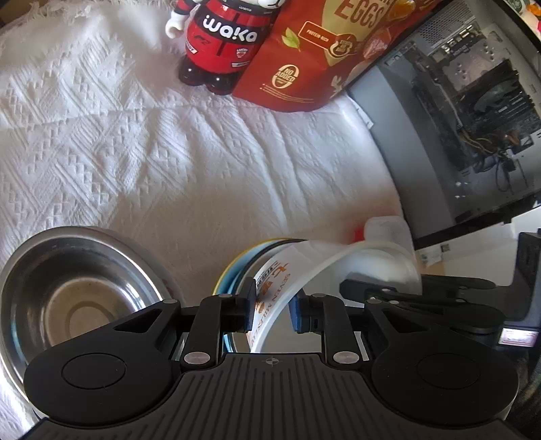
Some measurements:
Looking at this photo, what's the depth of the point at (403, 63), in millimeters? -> about 351 millimeters
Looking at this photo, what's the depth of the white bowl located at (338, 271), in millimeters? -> about 193 millimeters
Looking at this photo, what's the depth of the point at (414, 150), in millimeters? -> about 374 millimeters
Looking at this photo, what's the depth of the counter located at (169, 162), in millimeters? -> about 270 millimeters
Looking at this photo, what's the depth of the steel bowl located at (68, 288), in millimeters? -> about 172 millimeters
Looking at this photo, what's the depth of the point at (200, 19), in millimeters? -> about 210 millimeters
